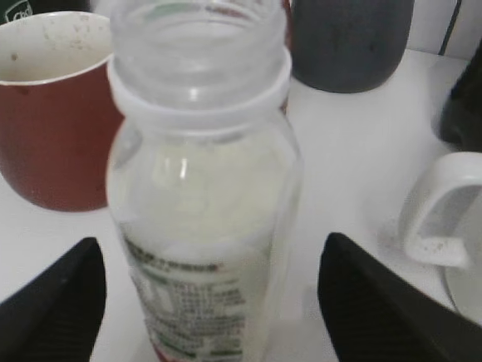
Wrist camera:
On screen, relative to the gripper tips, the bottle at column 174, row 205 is higher.
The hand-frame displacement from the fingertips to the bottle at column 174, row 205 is 0.9 cm to the left, 3.0 cm up and 1.7 cm back.
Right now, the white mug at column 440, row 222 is 13.6 cm from the gripper tips.
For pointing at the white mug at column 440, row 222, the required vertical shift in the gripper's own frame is down.
